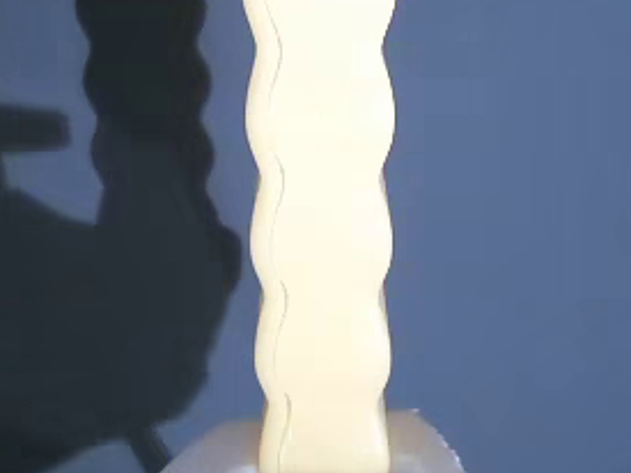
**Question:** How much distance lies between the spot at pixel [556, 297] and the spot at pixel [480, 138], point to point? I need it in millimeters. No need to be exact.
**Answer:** 33

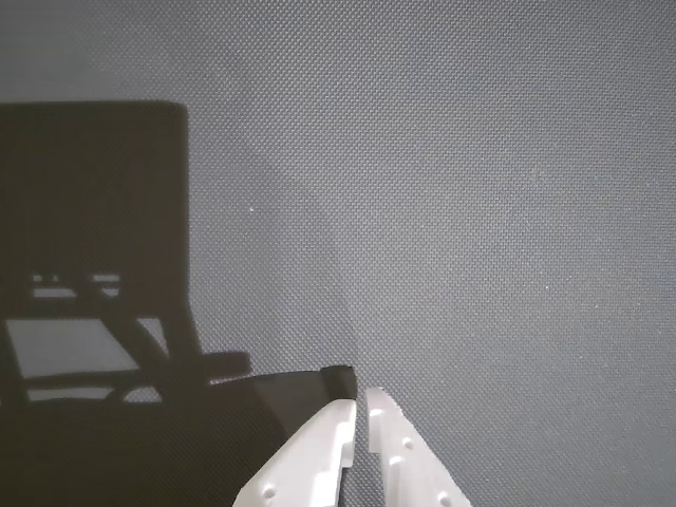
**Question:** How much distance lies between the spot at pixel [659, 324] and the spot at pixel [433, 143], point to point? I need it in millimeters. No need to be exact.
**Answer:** 97

